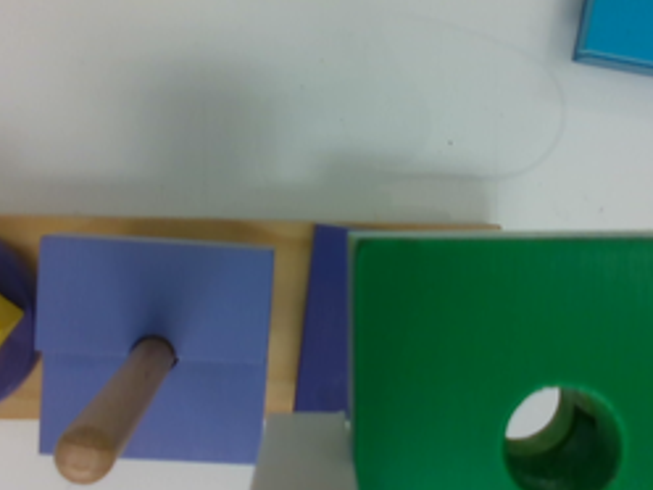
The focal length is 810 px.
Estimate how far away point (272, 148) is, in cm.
36.4
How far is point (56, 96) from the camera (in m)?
0.36
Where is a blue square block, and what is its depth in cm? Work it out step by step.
Pixel: (111, 291)
Endpoints: (38, 342), (264, 355)
Size in pixels = sqrt((264 - 38)**2 + (355 - 342)**2) = 226 px
Actual size ~ 7.6 cm
Distance = focal length * actual size / size in pixels = 810 * 7.6 / 226 = 27.2 cm
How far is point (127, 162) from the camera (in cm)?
36.1
